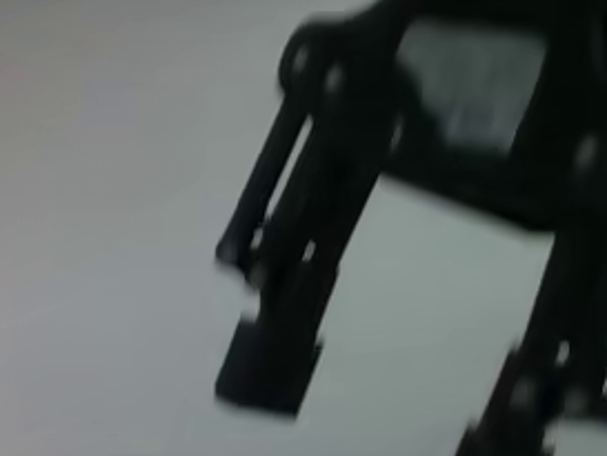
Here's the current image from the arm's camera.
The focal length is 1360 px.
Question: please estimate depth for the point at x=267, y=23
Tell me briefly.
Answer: 62.7 centimetres, roughly.

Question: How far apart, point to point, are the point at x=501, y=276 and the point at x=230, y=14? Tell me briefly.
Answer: Just about 18.6 centimetres.

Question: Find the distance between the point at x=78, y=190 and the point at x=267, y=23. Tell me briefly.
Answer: Around 11.3 centimetres, point to point.

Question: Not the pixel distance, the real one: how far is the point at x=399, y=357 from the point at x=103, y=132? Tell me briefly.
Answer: About 17.6 centimetres, straight-line.

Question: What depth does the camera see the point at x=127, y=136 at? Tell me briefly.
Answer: Depth: 61.3 centimetres.

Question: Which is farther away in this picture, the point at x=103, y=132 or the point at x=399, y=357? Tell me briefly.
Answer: The point at x=103, y=132, I'd say.

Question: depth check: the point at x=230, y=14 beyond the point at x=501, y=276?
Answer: Yes

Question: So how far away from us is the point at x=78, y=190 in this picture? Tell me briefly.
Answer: Estimated at 60.5 centimetres.

